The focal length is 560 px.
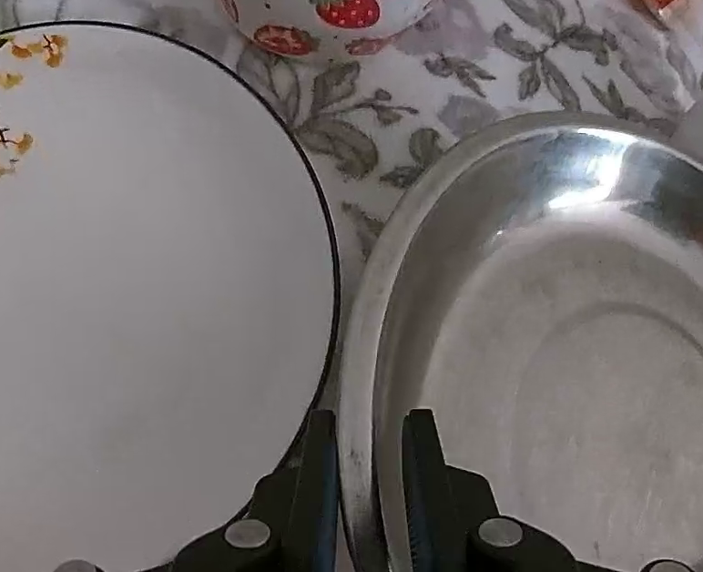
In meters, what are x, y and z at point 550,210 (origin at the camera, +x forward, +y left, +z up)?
(0.188, -0.070, 0.027)

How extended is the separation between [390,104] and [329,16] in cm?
5.5

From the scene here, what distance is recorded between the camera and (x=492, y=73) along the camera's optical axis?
0.257 metres

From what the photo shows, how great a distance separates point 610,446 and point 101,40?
229 mm

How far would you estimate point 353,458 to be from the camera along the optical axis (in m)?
0.113

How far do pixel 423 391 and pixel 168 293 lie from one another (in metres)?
0.087

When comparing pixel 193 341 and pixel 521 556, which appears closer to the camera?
pixel 521 556

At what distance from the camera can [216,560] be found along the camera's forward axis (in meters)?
0.070

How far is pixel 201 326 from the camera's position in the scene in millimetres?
172

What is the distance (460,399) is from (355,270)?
0.203ft

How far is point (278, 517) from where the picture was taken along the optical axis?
85 millimetres

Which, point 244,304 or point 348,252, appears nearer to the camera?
point 244,304

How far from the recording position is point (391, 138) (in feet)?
0.733

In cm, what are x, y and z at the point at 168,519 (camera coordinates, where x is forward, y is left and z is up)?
(15.0, 5.5, -6.9)

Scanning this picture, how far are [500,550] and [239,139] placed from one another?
0.149m

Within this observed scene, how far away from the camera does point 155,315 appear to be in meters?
0.173

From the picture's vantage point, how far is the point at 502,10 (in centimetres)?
27.7

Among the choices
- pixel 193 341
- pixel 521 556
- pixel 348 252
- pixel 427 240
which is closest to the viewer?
pixel 521 556

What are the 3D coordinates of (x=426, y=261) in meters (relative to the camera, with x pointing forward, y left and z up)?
(0.153, -0.021, 0.007)

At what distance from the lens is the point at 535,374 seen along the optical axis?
0.568 feet

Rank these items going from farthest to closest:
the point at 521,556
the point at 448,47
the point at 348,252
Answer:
the point at 448,47 > the point at 348,252 > the point at 521,556

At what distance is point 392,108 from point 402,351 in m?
0.121

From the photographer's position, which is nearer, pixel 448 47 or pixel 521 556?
pixel 521 556
